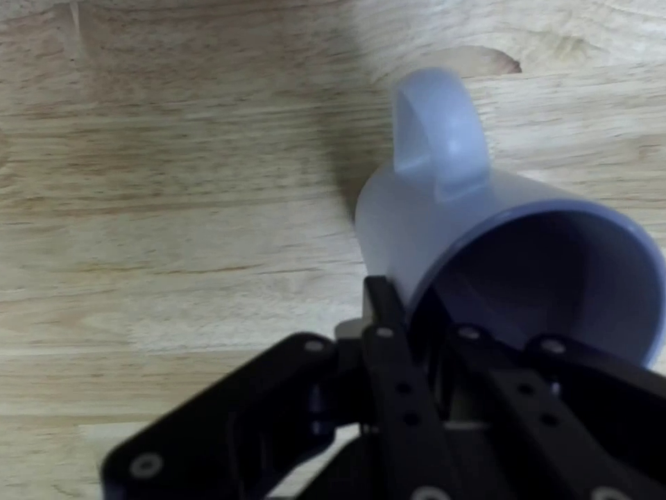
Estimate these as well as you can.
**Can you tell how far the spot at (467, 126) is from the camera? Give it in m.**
It's 0.157 meters away.

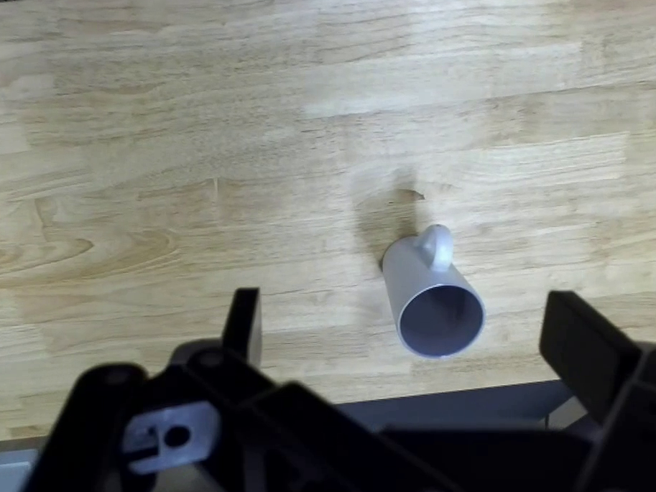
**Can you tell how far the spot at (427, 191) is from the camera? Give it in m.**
It's 0.584 meters away.

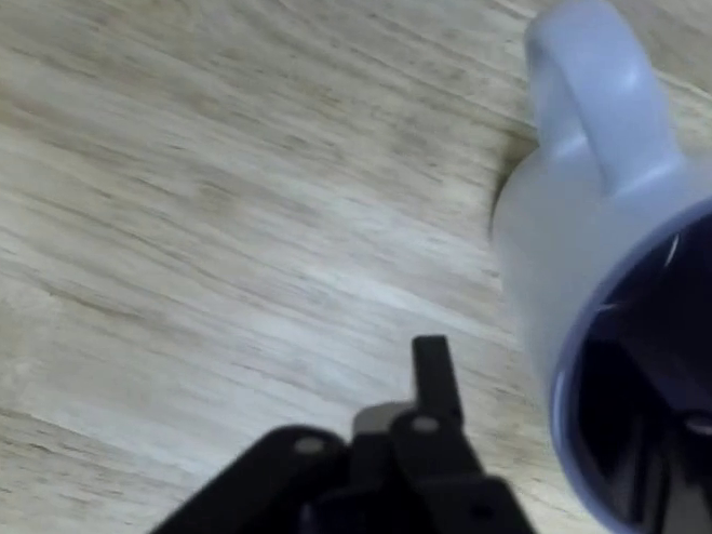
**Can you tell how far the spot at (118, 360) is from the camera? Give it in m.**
It's 0.292 meters away.

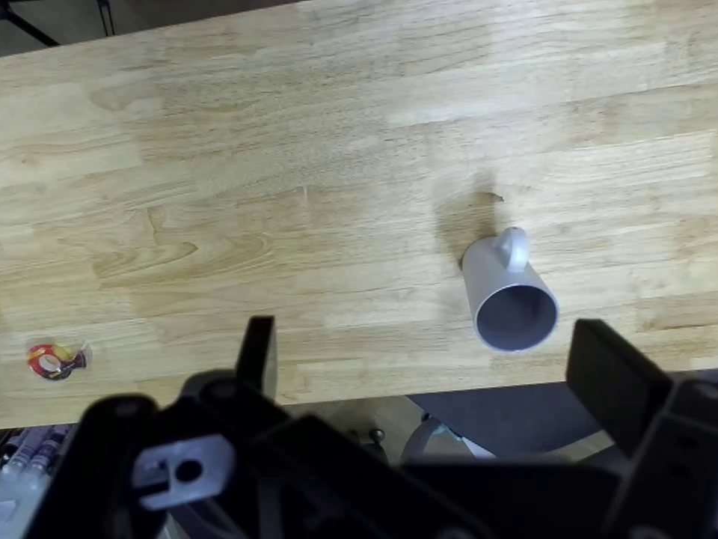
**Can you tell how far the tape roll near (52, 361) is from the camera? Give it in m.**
It's 0.745 meters away.

